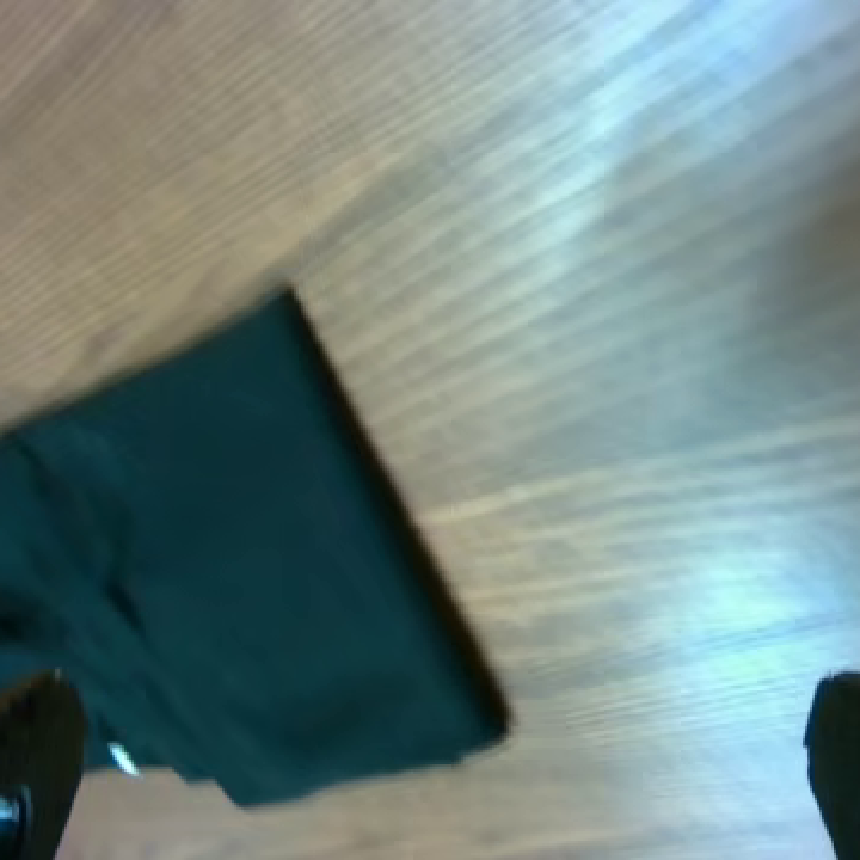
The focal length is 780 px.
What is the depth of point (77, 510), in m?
0.38
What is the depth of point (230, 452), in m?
0.33
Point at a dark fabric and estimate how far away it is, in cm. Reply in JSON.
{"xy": [156, 545], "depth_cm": 36.8}
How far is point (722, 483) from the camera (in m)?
0.26
